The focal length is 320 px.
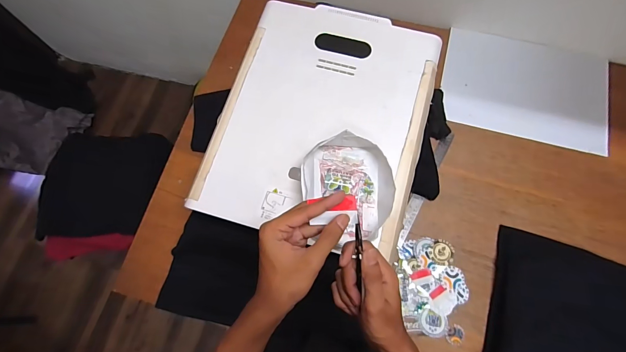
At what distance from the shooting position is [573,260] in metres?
0.726

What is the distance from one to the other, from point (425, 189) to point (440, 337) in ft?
1.040

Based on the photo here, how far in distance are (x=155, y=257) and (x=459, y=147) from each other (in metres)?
0.772

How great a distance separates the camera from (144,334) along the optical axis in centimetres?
143.1

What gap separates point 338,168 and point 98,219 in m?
1.128

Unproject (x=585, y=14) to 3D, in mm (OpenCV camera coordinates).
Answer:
(698, -416, 813)

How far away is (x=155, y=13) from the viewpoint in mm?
1667

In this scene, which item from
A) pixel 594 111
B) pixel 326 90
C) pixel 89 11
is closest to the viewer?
pixel 326 90

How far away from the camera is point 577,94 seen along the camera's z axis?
0.821 meters

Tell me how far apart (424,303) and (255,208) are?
16.62 inches

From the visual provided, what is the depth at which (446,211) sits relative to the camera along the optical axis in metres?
0.745

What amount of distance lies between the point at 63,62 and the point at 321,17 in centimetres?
193.2

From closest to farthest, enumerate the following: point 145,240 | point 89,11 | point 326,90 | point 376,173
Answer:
1. point 376,173
2. point 326,90
3. point 145,240
4. point 89,11

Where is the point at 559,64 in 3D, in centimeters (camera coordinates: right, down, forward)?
(64.5, -29.4, 83.2)

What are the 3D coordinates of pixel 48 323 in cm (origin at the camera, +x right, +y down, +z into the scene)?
(-115.0, 64.2, 137.8)

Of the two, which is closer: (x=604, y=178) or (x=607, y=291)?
(x=607, y=291)

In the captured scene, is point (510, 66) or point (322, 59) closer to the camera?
point (322, 59)

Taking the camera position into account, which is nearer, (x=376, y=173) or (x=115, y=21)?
(x=376, y=173)

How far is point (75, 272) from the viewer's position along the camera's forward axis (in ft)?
4.772

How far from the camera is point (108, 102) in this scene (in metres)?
1.762

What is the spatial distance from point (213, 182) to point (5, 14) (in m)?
1.941

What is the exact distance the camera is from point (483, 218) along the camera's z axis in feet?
2.429

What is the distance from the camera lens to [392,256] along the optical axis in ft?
1.879
